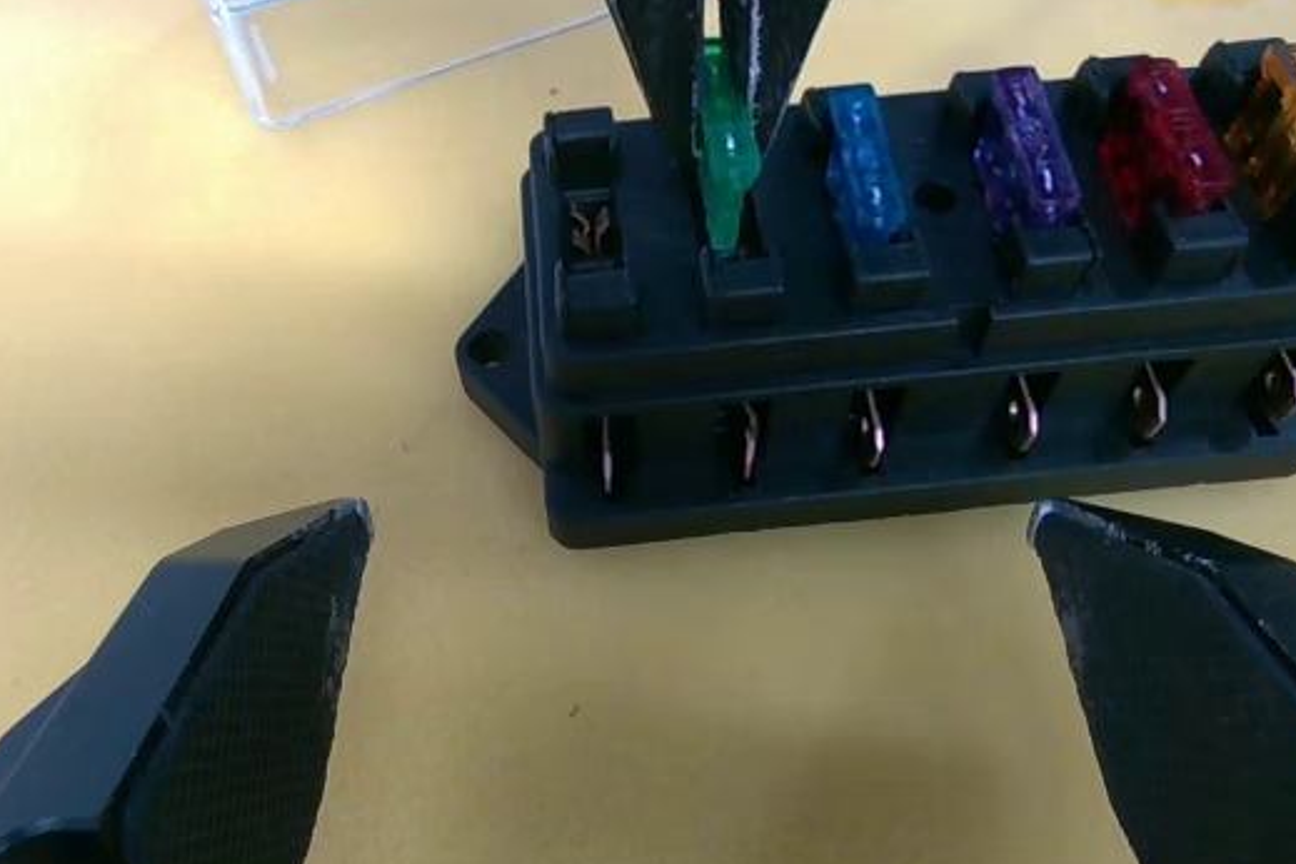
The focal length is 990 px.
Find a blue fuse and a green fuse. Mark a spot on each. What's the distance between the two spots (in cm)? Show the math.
Blue fuse: pixel (862, 171), depth ≈ 11.1 cm
Green fuse: pixel (727, 151), depth ≈ 10.3 cm
Offset across the image ≈ 1.6 cm
Depth offset = 11.1 - 10.3 = 0.8 cm
Distance = sqrt(offset across the image^2 + depth offset^2) = sqrt(1.6^2 + 0.8^2) = 1.8 cm
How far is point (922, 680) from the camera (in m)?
0.116
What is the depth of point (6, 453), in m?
0.137
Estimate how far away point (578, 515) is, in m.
0.118
